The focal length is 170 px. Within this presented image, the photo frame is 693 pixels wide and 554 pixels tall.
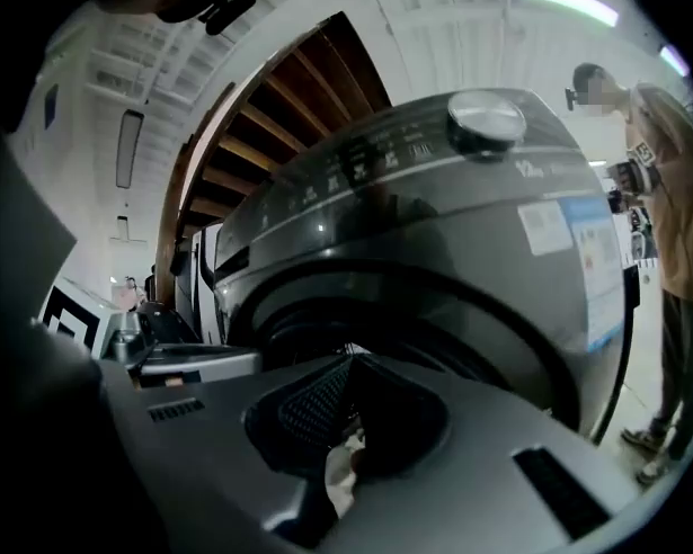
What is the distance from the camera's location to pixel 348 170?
146 mm

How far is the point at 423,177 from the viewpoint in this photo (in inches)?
4.77

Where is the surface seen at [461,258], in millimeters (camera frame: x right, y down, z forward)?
(86, -14, 112)

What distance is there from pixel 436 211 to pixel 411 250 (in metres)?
0.038

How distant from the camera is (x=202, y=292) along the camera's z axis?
552 mm

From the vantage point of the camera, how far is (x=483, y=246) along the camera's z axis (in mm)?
106

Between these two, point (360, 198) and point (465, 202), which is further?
point (360, 198)

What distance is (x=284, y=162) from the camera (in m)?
1.368

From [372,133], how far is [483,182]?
0.377 feet

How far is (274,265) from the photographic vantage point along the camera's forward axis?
183 mm

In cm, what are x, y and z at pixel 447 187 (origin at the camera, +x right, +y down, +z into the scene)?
(8.1, -7.2, 11.4)

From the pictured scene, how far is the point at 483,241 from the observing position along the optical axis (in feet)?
0.347

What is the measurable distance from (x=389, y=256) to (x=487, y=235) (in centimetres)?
8.0

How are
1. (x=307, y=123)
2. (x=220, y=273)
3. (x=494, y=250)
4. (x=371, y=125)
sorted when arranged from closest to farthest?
(x=494, y=250) → (x=371, y=125) → (x=220, y=273) → (x=307, y=123)

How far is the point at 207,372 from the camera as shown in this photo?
97 mm

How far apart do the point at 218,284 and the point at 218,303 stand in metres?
0.039

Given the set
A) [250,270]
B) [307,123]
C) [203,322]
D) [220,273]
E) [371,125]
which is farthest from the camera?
[307,123]

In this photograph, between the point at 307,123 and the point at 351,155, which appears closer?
the point at 351,155

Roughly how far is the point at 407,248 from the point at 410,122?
0.130 meters

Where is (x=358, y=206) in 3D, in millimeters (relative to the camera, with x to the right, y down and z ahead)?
(11, -62, 141)

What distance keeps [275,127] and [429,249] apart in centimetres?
159.6

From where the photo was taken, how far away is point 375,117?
0.139 meters
